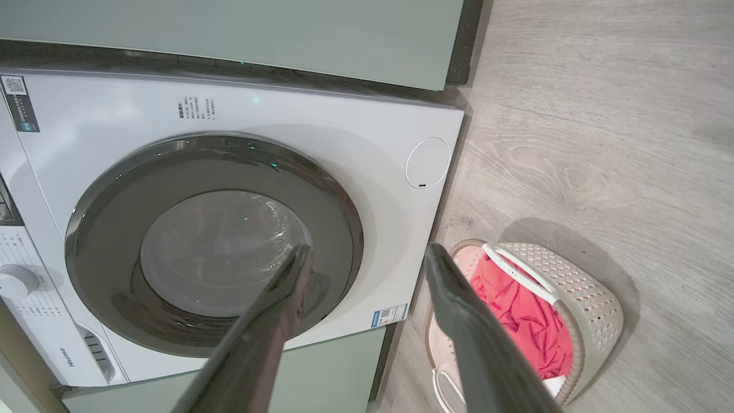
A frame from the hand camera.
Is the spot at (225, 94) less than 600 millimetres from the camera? yes
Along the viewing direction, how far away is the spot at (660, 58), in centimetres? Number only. 31.7
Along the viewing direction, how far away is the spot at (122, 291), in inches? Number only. 19.1
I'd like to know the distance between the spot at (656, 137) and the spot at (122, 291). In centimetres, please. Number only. 82.9
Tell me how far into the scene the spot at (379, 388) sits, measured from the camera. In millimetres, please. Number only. 1129
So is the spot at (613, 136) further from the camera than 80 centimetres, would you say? no
